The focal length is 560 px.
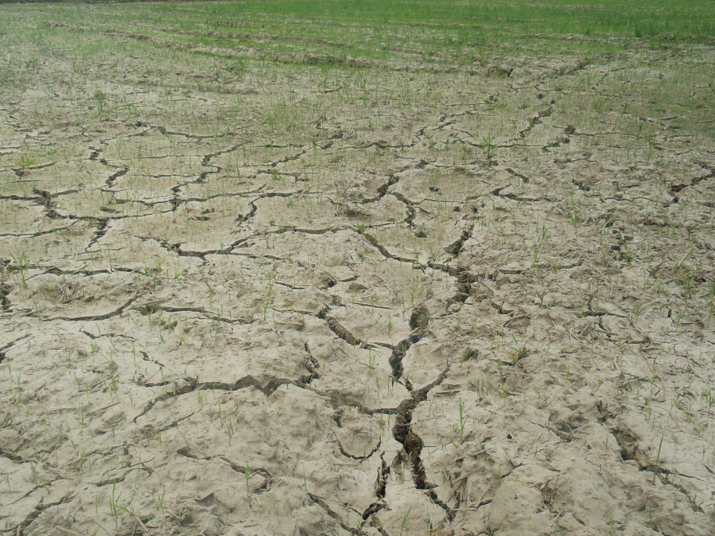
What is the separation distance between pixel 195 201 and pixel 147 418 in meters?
1.84

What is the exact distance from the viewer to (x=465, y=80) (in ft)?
20.1

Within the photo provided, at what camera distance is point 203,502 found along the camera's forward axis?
146 centimetres

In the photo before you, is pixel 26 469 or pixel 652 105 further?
pixel 652 105

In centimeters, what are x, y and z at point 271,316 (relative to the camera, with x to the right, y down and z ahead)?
(-35, 20, 230)

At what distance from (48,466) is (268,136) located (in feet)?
10.8

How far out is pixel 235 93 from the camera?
5724 mm

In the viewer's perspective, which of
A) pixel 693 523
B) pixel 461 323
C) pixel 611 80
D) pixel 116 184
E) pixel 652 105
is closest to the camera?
pixel 693 523

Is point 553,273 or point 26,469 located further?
point 553,273

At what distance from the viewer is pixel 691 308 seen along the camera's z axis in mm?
2218

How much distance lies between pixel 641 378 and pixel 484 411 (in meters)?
0.56

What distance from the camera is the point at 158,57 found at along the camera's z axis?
7.67 m

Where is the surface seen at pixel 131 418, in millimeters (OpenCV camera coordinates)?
(-695, 465, 1737)

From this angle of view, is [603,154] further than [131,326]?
Yes

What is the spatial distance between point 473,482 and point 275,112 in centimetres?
412

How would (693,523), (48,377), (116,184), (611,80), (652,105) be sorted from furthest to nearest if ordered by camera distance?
1. (611,80)
2. (652,105)
3. (116,184)
4. (48,377)
5. (693,523)

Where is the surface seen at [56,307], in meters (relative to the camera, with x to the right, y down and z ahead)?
(-1.22, 0.16, 2.33)

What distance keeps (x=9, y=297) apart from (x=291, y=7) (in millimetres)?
14714

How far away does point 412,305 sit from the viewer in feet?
7.92

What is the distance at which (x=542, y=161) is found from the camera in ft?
12.6

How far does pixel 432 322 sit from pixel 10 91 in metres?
5.34

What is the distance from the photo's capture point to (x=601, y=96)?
5.23 metres

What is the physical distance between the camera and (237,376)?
1935mm
